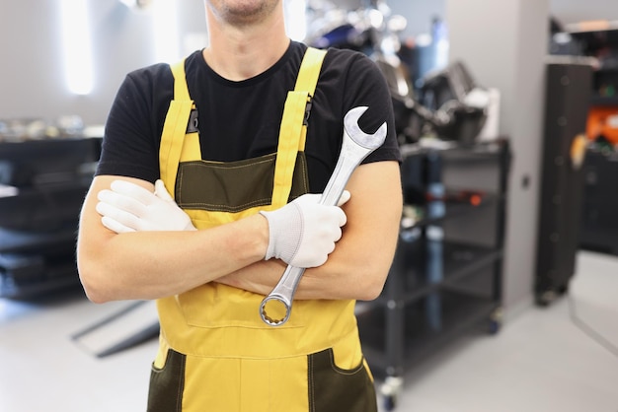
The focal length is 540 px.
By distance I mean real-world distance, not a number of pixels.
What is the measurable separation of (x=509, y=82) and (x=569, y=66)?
1.95 feet

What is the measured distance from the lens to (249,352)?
3.41ft

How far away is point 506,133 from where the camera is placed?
11.1ft

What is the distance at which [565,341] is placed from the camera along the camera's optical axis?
3273mm

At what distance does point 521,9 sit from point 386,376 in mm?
2268

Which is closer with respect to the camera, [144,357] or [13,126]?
[13,126]

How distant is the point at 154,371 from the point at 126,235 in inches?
13.1

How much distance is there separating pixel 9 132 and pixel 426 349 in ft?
6.95

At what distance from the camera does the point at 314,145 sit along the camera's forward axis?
1070 millimetres

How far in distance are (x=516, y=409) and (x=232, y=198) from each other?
2.08 metres

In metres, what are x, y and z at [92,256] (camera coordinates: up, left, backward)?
(-0.09, 0.40, -1.00)

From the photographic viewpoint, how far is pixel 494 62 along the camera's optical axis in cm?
334

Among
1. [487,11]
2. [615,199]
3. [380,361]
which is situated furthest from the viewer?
[615,199]

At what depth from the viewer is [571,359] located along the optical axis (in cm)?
304

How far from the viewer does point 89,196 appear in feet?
3.43

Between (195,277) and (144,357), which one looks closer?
(195,277)

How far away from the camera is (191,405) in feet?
3.54

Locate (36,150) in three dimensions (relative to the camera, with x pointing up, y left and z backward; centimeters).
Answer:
(27, 133, -265)

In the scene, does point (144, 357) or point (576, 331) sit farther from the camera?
point (576, 331)

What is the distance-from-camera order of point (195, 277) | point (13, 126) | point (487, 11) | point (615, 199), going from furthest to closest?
point (615, 199) → point (487, 11) → point (13, 126) → point (195, 277)

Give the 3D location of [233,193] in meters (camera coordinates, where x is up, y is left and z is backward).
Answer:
(0.02, 0.15, -1.06)

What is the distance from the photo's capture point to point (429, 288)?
2.76m

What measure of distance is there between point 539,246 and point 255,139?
3.25 m
